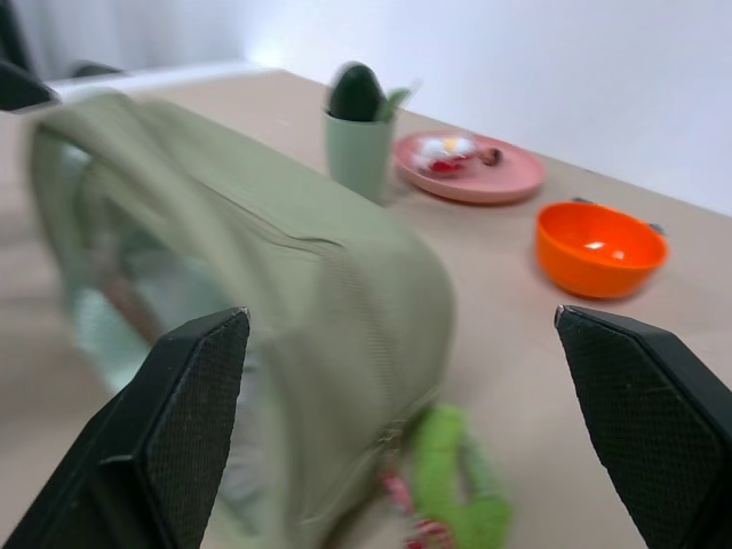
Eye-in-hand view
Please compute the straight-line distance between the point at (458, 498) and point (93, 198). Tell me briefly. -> It comes to 24.8 centimeters.
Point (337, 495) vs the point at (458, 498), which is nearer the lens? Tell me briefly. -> I'd say point (337, 495).
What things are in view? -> A green fabric bag or case, a green cup with dark and light green items in it, a pink plate with small items on it, an orange bowl, a bright green object, a red and white item, and black gripper fingers.
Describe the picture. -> Two black gripper fingers reach over a beige tabletop where a sage green fabric bag lies open near a green cup, a pink plate, an orange bowl and a bright green object, with a white wall behind.
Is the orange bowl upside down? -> No, it's upright.
